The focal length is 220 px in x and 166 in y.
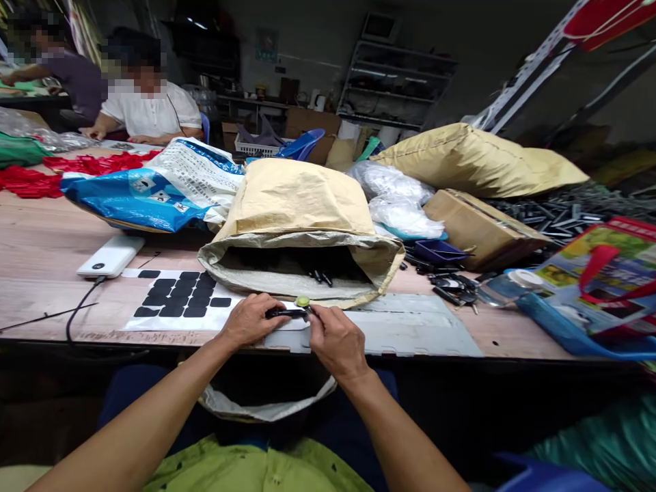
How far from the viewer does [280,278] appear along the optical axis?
514mm

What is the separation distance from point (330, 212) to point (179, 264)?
0.396m

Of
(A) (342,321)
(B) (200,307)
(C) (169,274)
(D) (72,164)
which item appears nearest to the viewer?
(A) (342,321)

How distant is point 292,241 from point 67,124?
7.778ft

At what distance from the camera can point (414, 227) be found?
2.426 ft

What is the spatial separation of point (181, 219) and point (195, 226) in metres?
0.093

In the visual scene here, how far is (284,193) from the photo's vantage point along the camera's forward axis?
54.3 centimetres

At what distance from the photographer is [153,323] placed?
35.2 cm

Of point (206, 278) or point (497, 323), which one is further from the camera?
point (497, 323)

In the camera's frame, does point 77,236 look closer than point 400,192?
Yes

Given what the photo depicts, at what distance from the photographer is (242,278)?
0.480m

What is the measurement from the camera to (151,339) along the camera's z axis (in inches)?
13.10

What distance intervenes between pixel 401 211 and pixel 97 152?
135.2 centimetres

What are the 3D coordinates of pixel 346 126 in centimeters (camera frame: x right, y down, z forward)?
(26.8, -246.1, 338.1)

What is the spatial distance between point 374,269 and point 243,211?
0.365 meters

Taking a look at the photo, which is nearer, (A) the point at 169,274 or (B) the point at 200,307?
(B) the point at 200,307

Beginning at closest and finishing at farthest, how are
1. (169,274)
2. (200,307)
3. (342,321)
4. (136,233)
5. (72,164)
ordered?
(342,321), (200,307), (169,274), (136,233), (72,164)

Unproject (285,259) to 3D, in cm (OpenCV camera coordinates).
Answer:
(-11.6, 4.7, 55.8)

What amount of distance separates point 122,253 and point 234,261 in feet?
0.811

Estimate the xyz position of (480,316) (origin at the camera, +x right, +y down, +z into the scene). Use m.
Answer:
(0.361, 0.226, 0.576)

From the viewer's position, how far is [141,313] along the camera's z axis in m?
0.363

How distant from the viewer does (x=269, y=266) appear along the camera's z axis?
1.753ft

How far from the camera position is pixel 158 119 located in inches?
43.23
